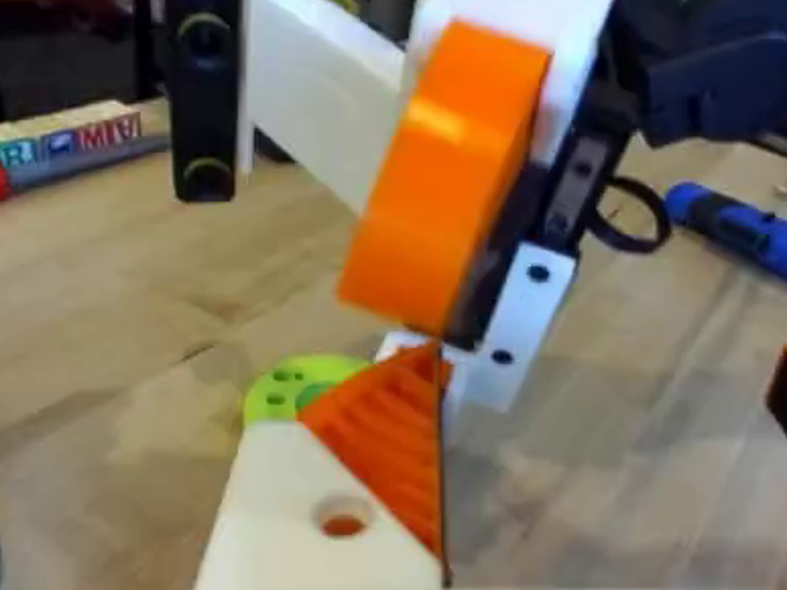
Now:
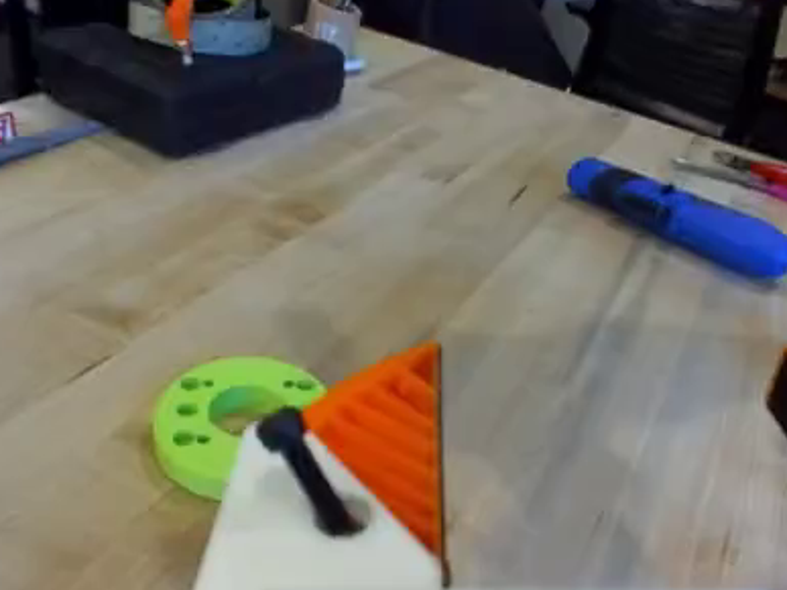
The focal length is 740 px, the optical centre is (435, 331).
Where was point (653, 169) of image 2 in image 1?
[755, 197]
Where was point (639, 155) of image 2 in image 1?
[740, 182]
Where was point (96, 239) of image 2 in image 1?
[206, 234]
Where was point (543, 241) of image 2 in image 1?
[636, 262]
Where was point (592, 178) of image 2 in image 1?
[690, 202]
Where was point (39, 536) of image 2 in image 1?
[140, 504]
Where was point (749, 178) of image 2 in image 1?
out of view
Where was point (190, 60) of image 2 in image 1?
hidden
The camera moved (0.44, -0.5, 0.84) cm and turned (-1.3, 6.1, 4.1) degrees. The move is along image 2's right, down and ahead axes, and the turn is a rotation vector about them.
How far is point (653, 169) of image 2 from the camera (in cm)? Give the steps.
In image 1: (755, 197)
Lens distortion: small
Corrected for the turn = (755, 197) rotated by (1.3, -6.1, -4.1) degrees = (656, 166)
Disparity in x = 656 - 653 = 3 px, too small to triangulate
Estimated depth: about 78.4 cm
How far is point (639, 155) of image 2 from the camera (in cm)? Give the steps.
In image 1: (740, 182)
Lens distortion: small
Corrected for the turn = (740, 182) rotated by (1.3, -6.1, -4.1) degrees = (641, 152)
Disparity in y = 152 - 155 = -3 px, too small to triangulate
Estimated depth: about 81.2 cm
